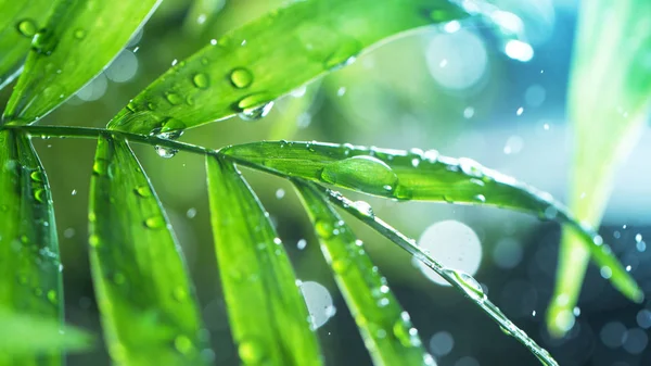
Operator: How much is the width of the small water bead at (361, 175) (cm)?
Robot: About 0.7 cm, judging by the image.
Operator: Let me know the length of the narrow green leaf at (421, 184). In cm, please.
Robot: It's 9.0 cm long.
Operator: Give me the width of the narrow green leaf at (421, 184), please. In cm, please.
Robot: Just about 1.0 cm.
